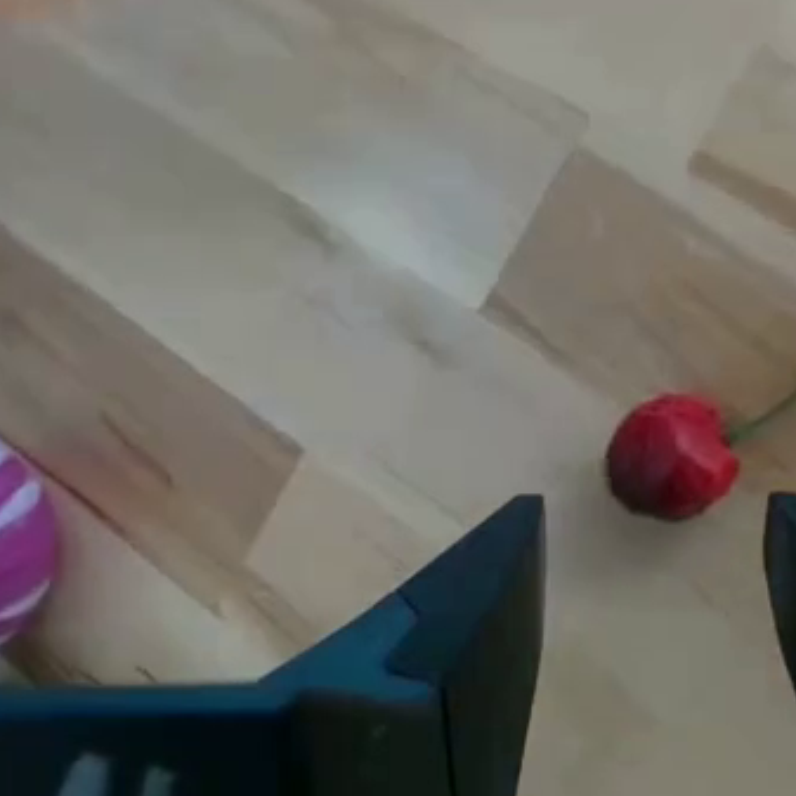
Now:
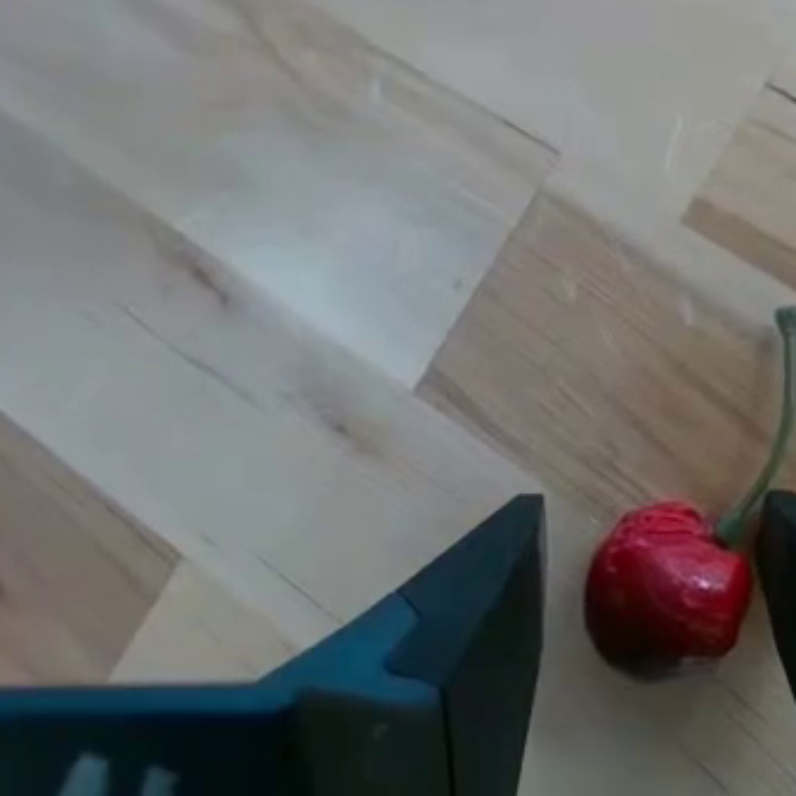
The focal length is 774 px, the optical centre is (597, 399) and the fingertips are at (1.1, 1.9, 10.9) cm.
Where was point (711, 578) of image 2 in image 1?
[712, 458]
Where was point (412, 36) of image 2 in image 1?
[466, 21]
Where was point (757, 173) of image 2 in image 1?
[746, 128]
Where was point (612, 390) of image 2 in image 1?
[632, 305]
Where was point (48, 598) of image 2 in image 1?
[205, 485]
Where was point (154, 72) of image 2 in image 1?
[265, 64]
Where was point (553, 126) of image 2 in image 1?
[582, 94]
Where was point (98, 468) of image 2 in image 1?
[237, 384]
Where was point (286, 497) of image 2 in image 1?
[382, 400]
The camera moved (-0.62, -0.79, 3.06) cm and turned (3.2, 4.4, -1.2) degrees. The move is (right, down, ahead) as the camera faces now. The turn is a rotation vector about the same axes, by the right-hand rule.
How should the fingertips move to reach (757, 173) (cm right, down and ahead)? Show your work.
In image 1: (746, 128)
Lens distortion: small
Without the rotation = (746, 128) rotated by (-3.2, -4.4, 1.2) degrees = (688, 181)
Parallax in x = 688 − 757 = -69 px
Pixels from centre = 688 − 597 = 91 px
Depth = (focal length × move right − pixels from centre × move ahead) ÷ parallax = (774 × (-0.62) − 91 × 3.06) ÷ (-69) = (-479.88 − 278.46) ÷ (-69) = -758.34 ÷ (-69) = 11.0 cm
Right of the camera = (x − centre x) × depth ÷ focal length = (757 − 597) × 11.0 ÷ 774 = 2.3 cm
Down from the camera = (y − centre y) × depth ÷ focal length = (173 − 399) × 11.0 ÷ 774 = -3.2 cm
From the fingertips = (right, down, depth) − fingertips = (2.3, -3.2, 11.0) − (1.1, 1.9, 10.9) = (1.2, -5.1, 0.1) cm
Would the fingertips close on that exact spot? no
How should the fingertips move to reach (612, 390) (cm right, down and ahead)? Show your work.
In image 1: (632, 305)
Lens distortion: small
Without the rotation = (632, 305) rotated by (-3.2, -4.4, 1.2) degrees = (574, 349)
Parallax in y = 349 − 390 = -41 px
Pixels from centre = 349 − 399 = -50 px
Depth = (focal length × move down − pixels from centre × move ahead) ÷ parallax = (774 × (-0.79) − (-50) × 3.06) ÷ (-41) = (-611.46 − (-153)) ÷ (-41) = -458.46 ÷ (-41) = 11.2 cm
Right of the camera = (x − centre x) × depth ÷ focal length = (612 − 597) × 11.2 ÷ 774 = 0.2 cm
Down from the camera = (y − centre y) × depth ÷ focal length = (390 − 399) × 11.2 ÷ 774 = -0.1 cm
From the fingertips = (right, down, depth) − fingertips = (0.2, -0.1, 11.2) − (1.1, 1.9, 10.9) = (-0.9, -2.0, 0.3) cm
Would the fingertips close on that exact spot? maybe
